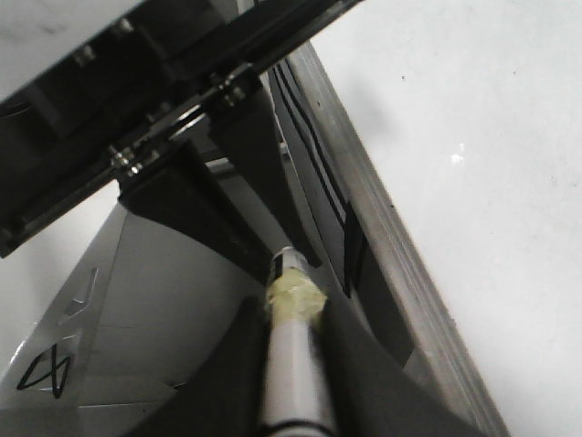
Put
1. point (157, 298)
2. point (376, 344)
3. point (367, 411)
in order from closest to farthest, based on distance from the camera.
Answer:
point (367, 411) < point (376, 344) < point (157, 298)

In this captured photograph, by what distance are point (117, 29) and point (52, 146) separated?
43mm

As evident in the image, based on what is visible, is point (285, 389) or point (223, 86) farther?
point (223, 86)

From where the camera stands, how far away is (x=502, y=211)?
18.7 cm

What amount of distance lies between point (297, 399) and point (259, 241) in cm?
9.9

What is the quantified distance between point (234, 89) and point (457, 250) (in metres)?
0.121

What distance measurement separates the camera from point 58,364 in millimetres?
419

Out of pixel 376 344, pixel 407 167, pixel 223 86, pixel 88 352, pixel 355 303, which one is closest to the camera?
pixel 376 344

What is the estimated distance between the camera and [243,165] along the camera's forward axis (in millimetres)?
151

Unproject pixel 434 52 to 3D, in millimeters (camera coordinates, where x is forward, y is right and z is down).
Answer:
(226, 73, -84)

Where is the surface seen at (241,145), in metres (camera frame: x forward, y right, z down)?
(0.147, -0.016, -0.024)

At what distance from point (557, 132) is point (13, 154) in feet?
0.641

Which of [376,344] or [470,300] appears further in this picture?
[470,300]

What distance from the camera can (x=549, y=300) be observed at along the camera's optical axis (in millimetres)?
170

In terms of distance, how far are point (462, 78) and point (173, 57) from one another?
0.471 ft

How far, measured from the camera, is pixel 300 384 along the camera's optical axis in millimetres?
86

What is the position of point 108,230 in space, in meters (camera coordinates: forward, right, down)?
(0.373, -0.151, 0.010)

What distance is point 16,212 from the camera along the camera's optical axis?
0.150 meters

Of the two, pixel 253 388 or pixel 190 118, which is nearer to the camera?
pixel 253 388

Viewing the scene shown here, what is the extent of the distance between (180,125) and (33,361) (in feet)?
1.111

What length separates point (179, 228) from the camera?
0.520 ft

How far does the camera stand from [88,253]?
14.52 inches

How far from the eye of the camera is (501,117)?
0.195 metres
